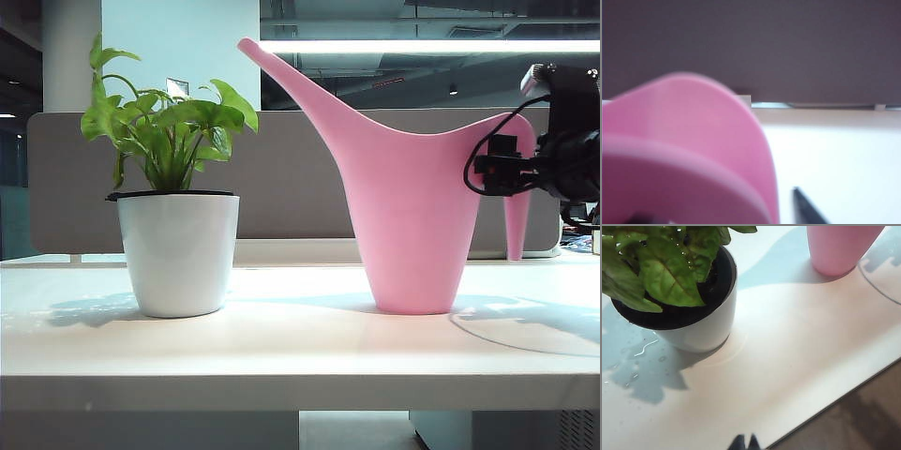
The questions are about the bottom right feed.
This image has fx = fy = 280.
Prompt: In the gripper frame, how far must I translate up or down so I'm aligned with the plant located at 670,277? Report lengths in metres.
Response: Up: 0.006 metres

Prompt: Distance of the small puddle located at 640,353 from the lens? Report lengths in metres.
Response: 0.416 metres

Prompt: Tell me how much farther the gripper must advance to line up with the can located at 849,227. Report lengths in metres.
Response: 0.333 metres

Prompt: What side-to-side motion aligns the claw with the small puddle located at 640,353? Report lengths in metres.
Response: Left: 0.190 metres

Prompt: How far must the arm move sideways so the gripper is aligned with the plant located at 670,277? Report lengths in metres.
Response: Left: 0.079 metres

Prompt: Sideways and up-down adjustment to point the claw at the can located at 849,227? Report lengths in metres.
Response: Right: 0.106 metres, then up: 0.020 metres

